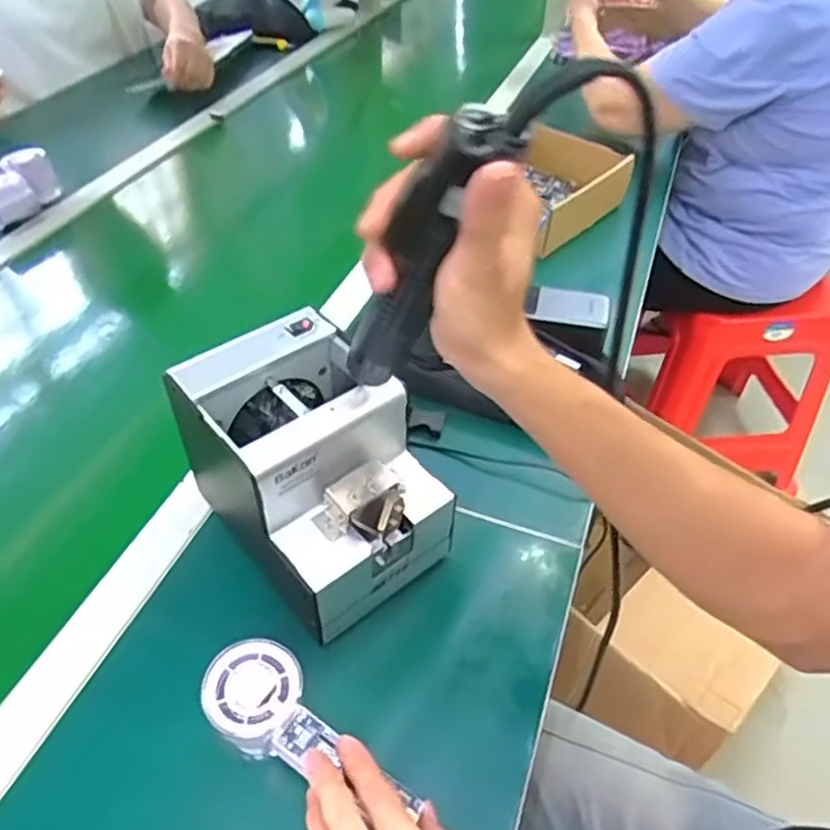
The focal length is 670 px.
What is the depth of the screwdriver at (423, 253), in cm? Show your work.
Edge pixels: (503, 114), (354, 383)
Real size across the line of sight ≈ 16.3 cm
Apparent size = √((503 - 354)² + (383 - 114)²) = 308 px
Depth = focal length · real size / apparent size = 670 · 16.3 / 308 = 35.5 cm
